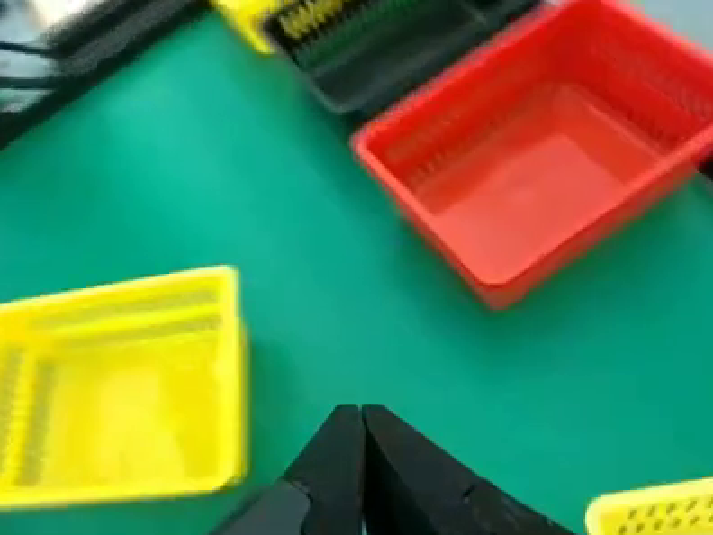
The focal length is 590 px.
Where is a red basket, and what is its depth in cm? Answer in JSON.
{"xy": [573, 119], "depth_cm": 32.2}
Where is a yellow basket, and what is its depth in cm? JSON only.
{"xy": [105, 406], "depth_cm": 34.2}
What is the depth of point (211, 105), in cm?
42.1
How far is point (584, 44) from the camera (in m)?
0.307
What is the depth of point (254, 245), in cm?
36.0
